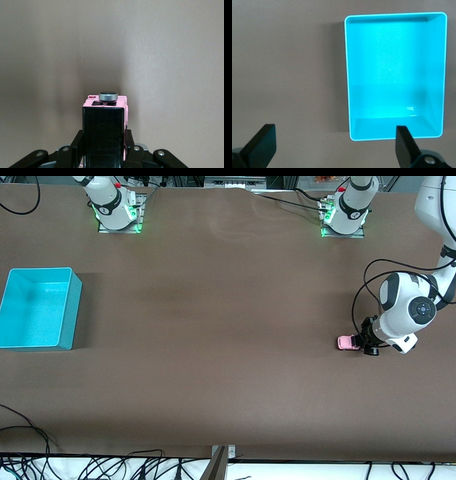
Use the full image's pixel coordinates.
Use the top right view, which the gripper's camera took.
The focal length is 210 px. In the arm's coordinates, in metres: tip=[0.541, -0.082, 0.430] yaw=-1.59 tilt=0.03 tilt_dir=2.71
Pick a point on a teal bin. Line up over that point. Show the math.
Teal bin: at (395, 16)
Where the gripper would land: (346, 59)
Gap right in the picture ≈ 0.118 m
Gap up in the picture ≈ 0.101 m
Picture right, in the arm's axes = (cos(yaw), sin(yaw)) = (cos(-1.59), sin(-1.59)) = (-0.019, -1.000)
Picture up, in the arm's axes = (-sin(yaw), cos(yaw)) = (1.000, -0.019)
Move = gap right × picture right + gap up × picture up = 0.118 × (-0.019, -1.000) + 0.101 × (1.000, -0.019) = (0.099, -0.120) m
Target = tip + move = (0.541, -0.082) + (0.099, -0.120) = (0.640, -0.202) m
Length of the move = √(0.099² + (-0.120)²) = 0.156 m
Lined up before moving (within 0.02 m)? 0.156 ≥ 0.02, so no
